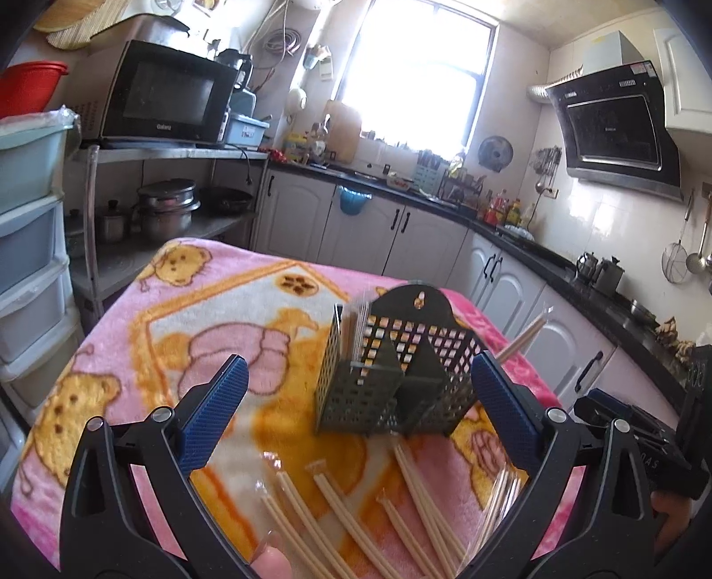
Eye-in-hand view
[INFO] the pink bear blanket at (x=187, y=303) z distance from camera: 0.38 m
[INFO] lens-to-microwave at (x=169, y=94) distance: 0.46 m
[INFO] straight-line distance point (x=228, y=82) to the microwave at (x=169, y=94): 0.20 m
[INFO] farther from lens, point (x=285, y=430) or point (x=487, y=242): point (x=487, y=242)
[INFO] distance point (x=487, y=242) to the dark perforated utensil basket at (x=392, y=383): 1.26 m
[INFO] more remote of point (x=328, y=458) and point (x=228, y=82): point (x=228, y=82)
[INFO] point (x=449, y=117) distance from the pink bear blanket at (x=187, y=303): 2.26 m
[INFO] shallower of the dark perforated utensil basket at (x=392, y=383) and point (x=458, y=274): the dark perforated utensil basket at (x=392, y=383)
